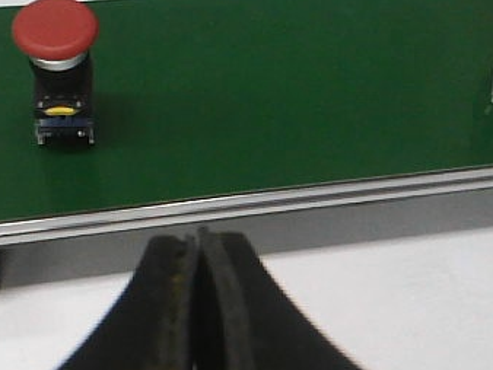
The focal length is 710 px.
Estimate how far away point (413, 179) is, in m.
0.377
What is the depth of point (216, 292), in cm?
9.8
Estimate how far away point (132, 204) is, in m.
0.355
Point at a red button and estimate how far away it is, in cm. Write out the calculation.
Position in the image: (54, 29)
Endpoints: (12, 29), (96, 29)
Span in pixels = 96 - 12 = 84 px
Actual span ≈ 3.7 cm
Depth = focal length · actual span / span in pixels = 710 · 3.7 / 84 = 31.3 cm
